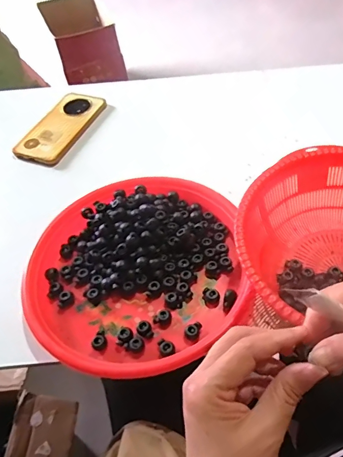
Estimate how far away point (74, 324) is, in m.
0.435
